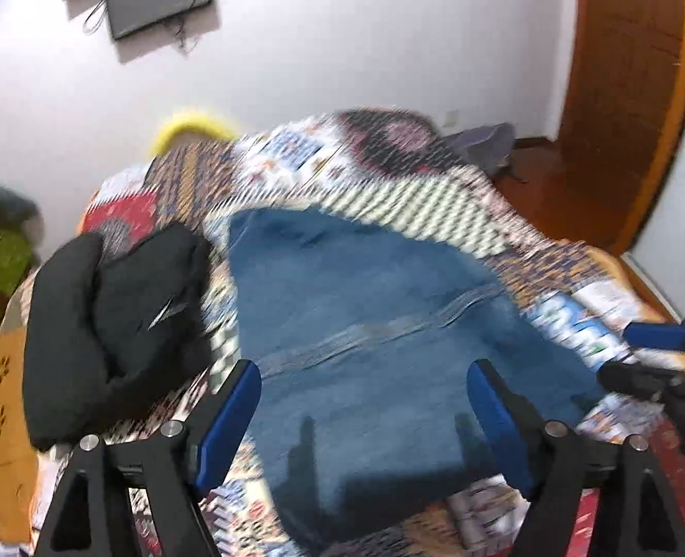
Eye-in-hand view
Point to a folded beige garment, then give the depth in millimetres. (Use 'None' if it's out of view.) None
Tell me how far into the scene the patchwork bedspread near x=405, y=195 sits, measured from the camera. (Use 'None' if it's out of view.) about 474 millimetres
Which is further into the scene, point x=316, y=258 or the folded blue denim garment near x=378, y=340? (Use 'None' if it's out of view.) point x=316, y=258
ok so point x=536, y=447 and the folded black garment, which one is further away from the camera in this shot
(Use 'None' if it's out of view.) the folded black garment
